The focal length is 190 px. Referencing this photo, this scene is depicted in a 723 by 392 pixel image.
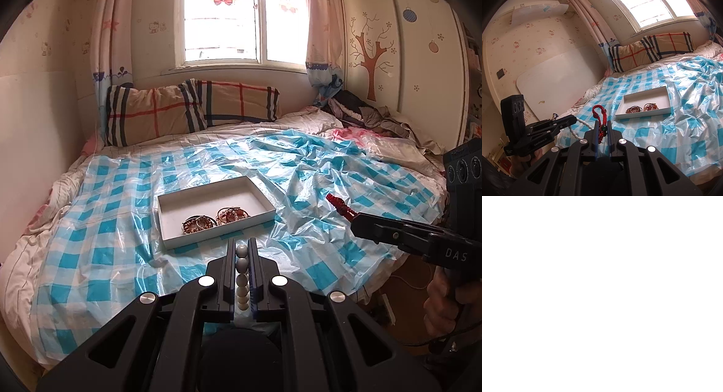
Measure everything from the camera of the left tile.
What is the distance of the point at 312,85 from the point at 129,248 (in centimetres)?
170.3

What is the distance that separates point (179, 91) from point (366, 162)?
1.12 meters

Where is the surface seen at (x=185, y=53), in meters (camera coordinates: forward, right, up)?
(1.135, -0.431, 1.116)

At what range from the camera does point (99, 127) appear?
0.88 metres

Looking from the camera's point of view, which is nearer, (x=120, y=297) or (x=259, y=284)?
(x=259, y=284)

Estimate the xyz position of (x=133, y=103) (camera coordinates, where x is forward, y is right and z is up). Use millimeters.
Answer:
(901, -631, 549)

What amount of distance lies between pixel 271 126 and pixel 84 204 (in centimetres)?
105.5

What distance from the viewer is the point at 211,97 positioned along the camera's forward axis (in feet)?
3.61

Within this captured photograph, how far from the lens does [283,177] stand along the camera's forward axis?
62.8 cm

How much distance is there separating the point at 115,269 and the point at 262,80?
1454 mm

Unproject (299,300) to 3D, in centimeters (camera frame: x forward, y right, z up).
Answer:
(6.7, 2.4, -4.3)

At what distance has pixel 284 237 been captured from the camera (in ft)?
1.43

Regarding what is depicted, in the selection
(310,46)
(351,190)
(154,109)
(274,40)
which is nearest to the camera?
(351,190)

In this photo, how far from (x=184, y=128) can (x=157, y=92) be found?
31.2cm

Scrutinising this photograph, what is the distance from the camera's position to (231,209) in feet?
1.67

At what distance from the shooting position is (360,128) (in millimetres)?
1136

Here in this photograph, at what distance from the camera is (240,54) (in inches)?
50.36

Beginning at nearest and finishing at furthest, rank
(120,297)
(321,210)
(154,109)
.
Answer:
(120,297), (321,210), (154,109)

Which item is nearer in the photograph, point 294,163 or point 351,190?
point 351,190

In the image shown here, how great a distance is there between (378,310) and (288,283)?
0.92 m

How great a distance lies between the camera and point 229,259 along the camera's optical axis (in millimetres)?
99

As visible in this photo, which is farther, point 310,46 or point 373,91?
point 373,91

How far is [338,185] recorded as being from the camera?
1.913ft
